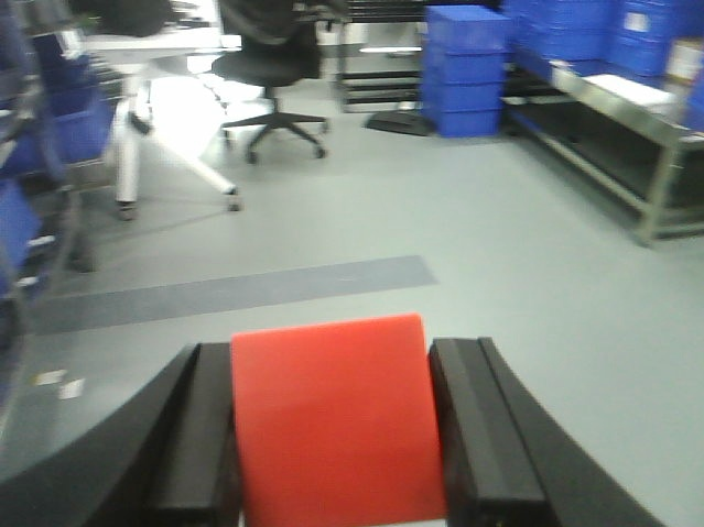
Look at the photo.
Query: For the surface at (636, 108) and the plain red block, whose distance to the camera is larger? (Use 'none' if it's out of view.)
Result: The surface at (636, 108).
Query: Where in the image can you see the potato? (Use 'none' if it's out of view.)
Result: none
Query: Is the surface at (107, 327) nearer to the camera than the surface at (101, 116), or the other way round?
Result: The surface at (107, 327).
